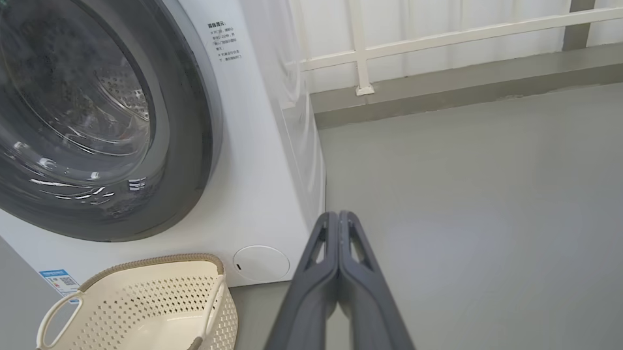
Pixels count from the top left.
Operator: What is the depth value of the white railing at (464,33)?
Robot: Approximately 1104 mm
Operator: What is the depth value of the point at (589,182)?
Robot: Approximately 684 mm
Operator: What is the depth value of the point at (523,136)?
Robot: Approximately 901 mm
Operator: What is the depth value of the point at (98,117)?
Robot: Approximately 503 mm
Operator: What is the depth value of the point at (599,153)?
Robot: Approximately 759 mm
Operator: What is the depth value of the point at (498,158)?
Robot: Approximately 839 mm
